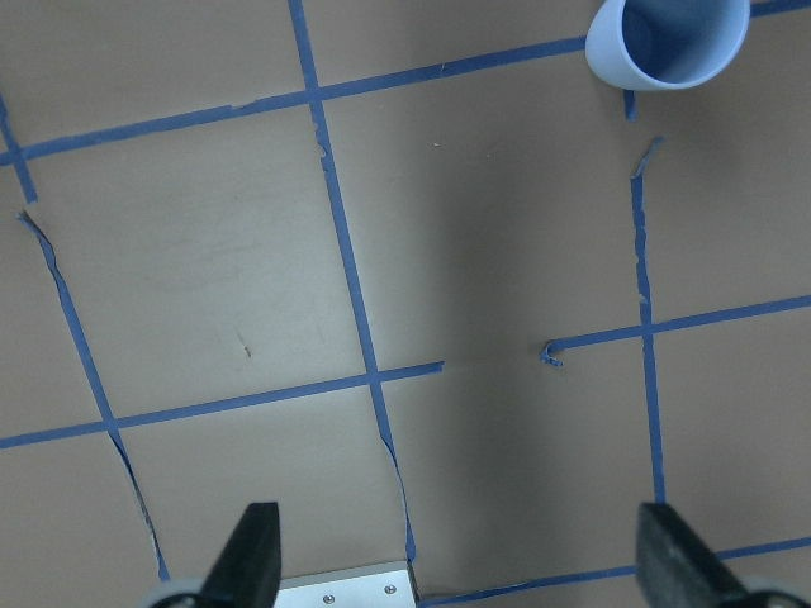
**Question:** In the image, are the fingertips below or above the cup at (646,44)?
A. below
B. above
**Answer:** A

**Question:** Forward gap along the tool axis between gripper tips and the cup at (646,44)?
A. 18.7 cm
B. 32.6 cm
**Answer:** B

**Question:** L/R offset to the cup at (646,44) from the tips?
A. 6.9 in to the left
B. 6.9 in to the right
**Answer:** B

